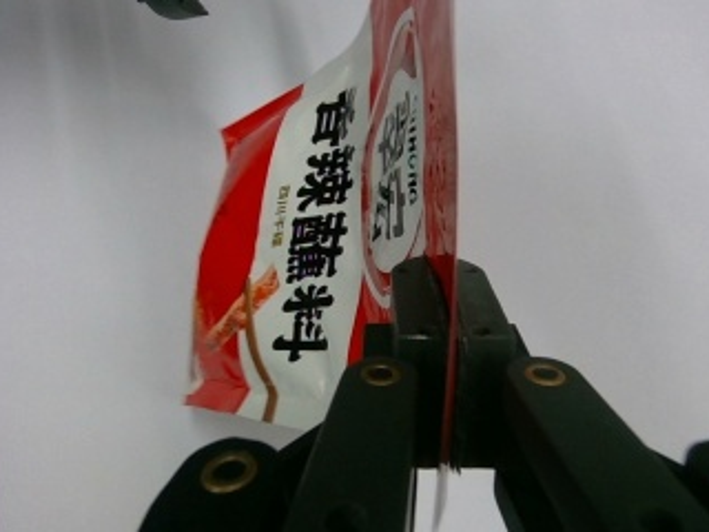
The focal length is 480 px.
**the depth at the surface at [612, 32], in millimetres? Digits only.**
296

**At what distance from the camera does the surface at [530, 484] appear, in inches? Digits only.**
2.5

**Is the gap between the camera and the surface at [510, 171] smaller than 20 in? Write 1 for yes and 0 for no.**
1

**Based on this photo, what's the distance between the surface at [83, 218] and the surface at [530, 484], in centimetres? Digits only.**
26.5

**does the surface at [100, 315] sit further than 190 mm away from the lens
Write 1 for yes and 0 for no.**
1

